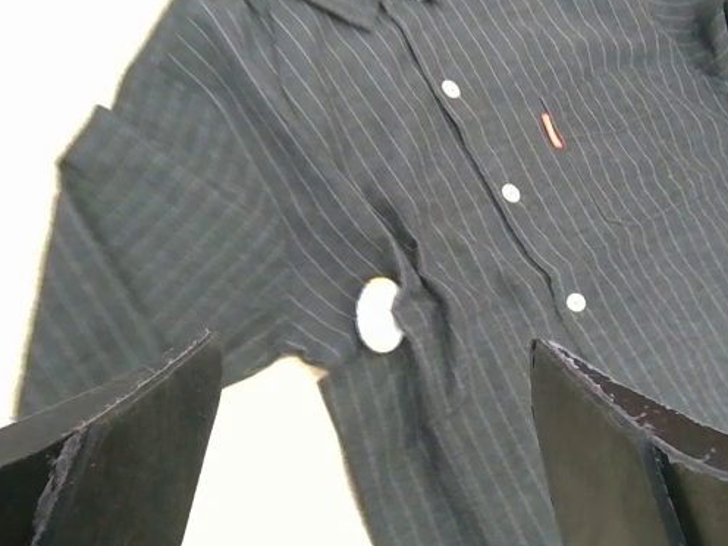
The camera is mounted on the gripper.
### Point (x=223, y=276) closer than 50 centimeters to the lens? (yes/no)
Yes.

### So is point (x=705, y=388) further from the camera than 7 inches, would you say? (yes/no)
Yes.

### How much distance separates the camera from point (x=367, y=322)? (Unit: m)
Around 0.32 meters.

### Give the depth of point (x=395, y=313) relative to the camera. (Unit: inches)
Around 13 inches.

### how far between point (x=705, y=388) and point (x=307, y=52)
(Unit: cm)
Around 34 centimeters.

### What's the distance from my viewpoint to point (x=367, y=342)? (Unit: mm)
Around 319 millimeters.

